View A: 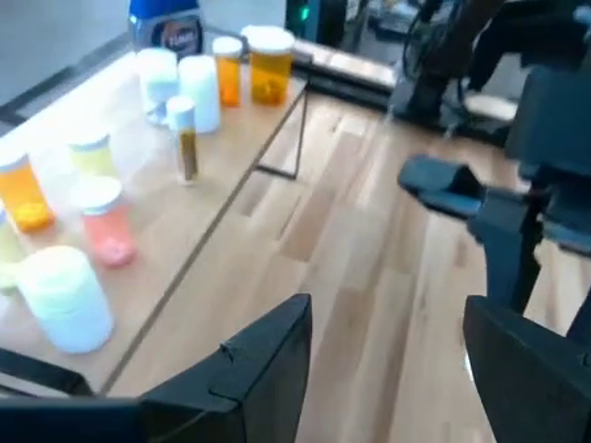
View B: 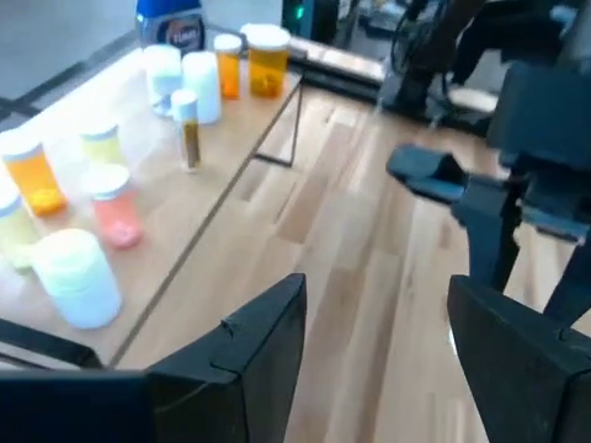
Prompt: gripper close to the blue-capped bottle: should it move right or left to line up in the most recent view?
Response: left

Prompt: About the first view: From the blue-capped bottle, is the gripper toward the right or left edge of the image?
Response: right

